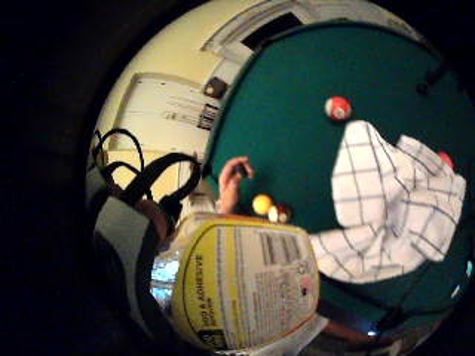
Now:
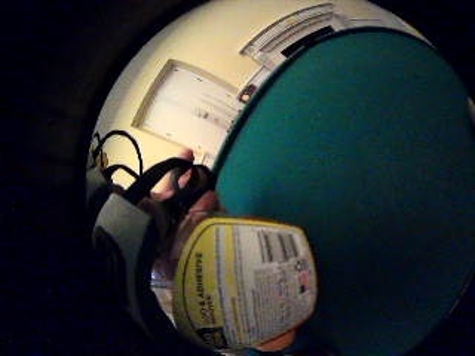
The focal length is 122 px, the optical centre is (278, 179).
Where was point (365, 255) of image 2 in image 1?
[284, 167]
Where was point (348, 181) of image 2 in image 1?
[276, 147]
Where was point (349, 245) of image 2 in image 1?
[279, 165]
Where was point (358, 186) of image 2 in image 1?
[279, 148]
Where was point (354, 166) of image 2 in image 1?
[278, 143]
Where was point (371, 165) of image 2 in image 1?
[283, 141]
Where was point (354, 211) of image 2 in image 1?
[278, 156]
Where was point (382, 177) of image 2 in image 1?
[286, 144]
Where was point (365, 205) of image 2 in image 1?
[281, 153]
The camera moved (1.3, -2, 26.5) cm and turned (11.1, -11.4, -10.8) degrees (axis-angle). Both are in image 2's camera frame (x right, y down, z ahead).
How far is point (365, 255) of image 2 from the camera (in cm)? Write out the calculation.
In image 1: (284, 167)
Lens distortion: too large to triangulate
Depth ~ 6.7 cm
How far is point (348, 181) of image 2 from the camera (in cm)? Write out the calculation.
In image 1: (276, 147)
Lens distortion: too large to triangulate
Depth ~ 10.4 cm
